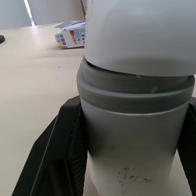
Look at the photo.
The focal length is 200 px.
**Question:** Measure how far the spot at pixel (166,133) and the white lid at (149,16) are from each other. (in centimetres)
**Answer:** 4.0 centimetres

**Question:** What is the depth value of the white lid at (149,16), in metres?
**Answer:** 0.054 metres

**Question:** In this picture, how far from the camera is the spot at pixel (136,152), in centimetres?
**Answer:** 7.4 centimetres

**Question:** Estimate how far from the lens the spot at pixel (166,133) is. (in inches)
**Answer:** 2.8 inches

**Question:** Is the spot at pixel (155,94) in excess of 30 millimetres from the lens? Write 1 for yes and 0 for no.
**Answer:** 1

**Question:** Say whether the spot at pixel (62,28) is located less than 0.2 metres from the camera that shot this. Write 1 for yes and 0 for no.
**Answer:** 0

